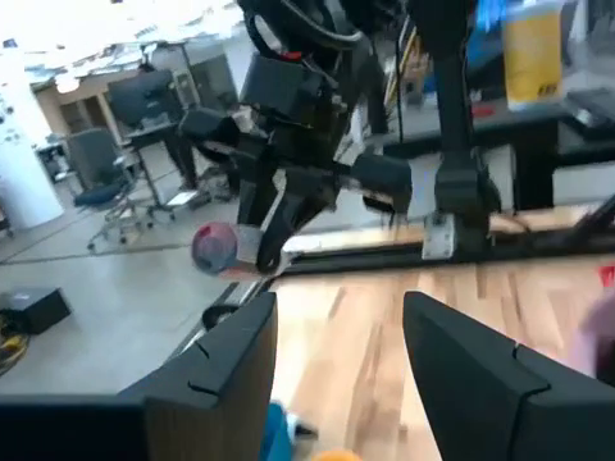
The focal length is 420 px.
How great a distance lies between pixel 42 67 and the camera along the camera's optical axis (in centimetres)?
498.6

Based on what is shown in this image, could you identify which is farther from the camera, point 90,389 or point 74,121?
point 74,121

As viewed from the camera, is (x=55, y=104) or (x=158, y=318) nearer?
(x=158, y=318)

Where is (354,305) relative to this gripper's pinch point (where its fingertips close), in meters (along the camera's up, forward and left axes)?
(-0.098, 0.543, -0.064)

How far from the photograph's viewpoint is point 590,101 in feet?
3.285

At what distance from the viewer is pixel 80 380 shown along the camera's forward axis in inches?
84.99

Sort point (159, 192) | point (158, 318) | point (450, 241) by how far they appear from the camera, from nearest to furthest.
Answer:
point (450, 241)
point (158, 318)
point (159, 192)

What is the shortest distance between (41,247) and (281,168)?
5.162 metres

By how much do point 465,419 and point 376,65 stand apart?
0.343 meters

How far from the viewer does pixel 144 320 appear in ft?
8.487

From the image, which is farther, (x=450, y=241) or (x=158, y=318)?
(x=158, y=318)

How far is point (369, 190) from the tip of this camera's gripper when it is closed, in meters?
0.202

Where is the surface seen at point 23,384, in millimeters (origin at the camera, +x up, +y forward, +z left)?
(-852, 2249, 1567)

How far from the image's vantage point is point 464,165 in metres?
0.625

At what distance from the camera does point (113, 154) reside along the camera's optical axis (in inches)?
153.85

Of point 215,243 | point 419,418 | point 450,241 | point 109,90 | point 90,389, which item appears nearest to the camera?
point 215,243

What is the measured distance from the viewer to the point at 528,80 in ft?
2.909

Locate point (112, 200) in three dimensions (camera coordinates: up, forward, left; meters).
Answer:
(0.281, 3.855, 1.827)

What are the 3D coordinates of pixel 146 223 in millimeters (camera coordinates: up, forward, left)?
(75, 4462, 1737)

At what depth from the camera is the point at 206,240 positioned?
265 millimetres

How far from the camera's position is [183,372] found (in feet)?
0.209

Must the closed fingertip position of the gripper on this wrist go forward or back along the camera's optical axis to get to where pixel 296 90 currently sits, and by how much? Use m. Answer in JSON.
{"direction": "forward", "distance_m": 0.157}

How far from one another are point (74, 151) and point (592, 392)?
433.5 cm

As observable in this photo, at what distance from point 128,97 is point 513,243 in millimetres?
3966

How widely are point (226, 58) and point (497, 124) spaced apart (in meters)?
4.639

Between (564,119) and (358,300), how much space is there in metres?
0.685

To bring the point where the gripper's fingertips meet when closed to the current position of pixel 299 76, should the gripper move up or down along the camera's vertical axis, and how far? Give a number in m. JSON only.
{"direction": "up", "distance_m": 0.118}
